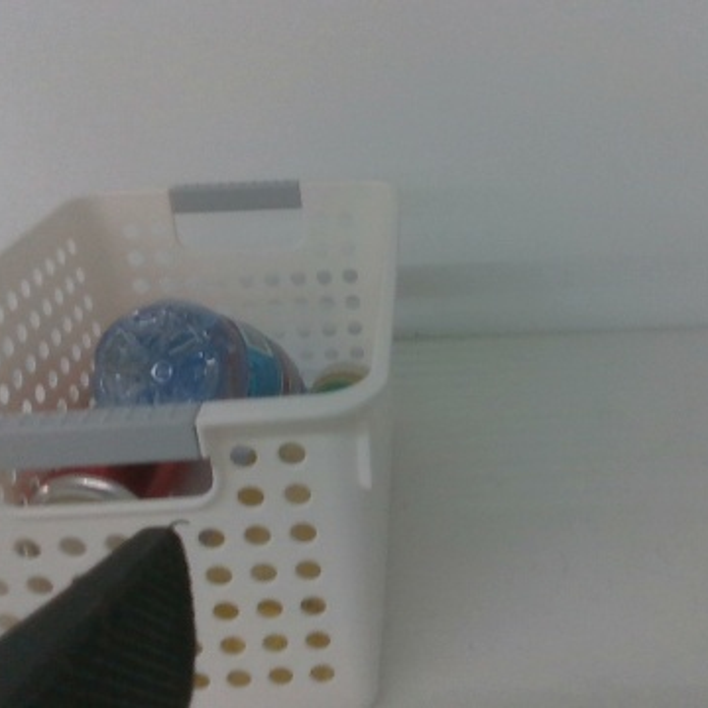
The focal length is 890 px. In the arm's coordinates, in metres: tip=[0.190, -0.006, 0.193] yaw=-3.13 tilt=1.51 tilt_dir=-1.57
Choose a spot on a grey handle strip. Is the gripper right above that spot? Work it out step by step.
Grey handle strip: pixel (71, 437)
Going straight down, the gripper lands: below the picture
Gap right in the picture ≈ -0.107 m
Gap up in the picture ≈ 0.125 m
Picture right, in the arm's axes = (cos(yaw), sin(yaw)) = (cos(-3.13), sin(-3.13)) = (-1.000, -0.012)
Picture up, in the arm's axes = (-sin(yaw), cos(yaw)) = (0.012, -1.000)
Move = gap right × picture right + gap up × picture up = -0.107 × (-1.000, -0.012) + 0.125 × (0.012, -1.000) = (0.108, -0.124) m
Goal = tip + move = (0.190, -0.006) + (0.108, -0.124) = (0.298, -0.130) m
Distance to move = √(0.108² + (-0.124)²) = 0.164 m
Lined up (within 0.02 m)? 0.164 ≥ 0.02, so no
